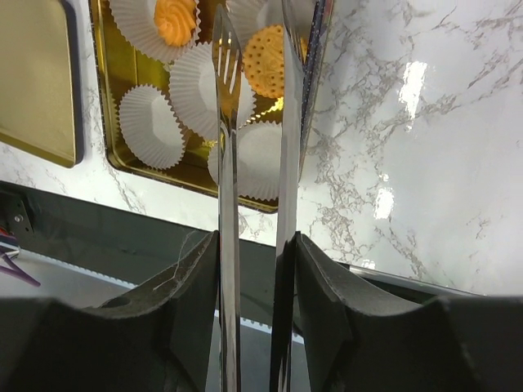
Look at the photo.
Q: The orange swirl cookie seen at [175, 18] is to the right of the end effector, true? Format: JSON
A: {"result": false}
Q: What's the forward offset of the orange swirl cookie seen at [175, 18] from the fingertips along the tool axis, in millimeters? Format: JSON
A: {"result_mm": 180}
